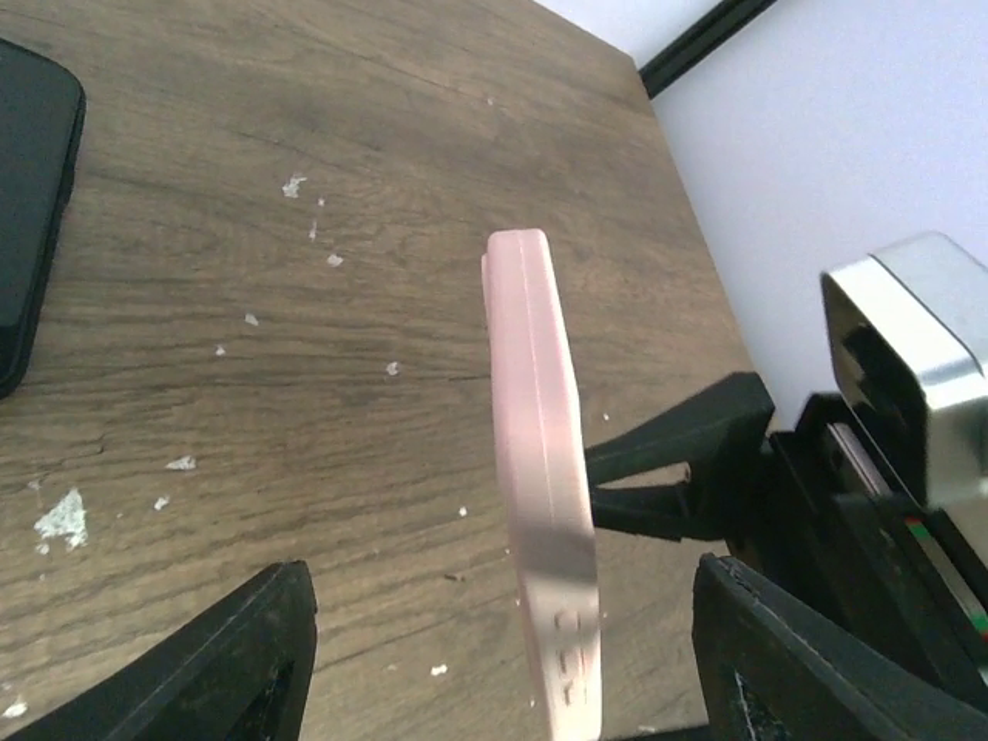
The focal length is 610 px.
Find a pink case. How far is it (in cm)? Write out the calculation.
Pixel: (533, 382)
Edges: (502, 491), (585, 481)
Apparent size = sqrt((585 - 502)^2 + (491 - 481)^2) = 84 px
Real size: about 1.2 cm
Depth = focal length * real size / apparent size = 610 * 1.2 / 84 = 8.7 cm
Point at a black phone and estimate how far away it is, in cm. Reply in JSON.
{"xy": [42, 99], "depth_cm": 24.3}
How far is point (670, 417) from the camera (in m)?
0.185
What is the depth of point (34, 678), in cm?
19.0
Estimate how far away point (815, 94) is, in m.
0.650
